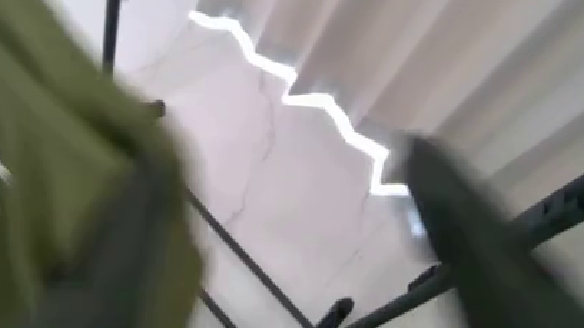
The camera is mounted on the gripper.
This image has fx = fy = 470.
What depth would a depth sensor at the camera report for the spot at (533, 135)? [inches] 44.2
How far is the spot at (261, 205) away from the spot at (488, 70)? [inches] 25.4
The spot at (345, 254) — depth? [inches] 49.1
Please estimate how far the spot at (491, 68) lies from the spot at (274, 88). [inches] 25.6
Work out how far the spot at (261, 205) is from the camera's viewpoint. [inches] 48.3
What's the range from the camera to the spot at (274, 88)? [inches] 58.9
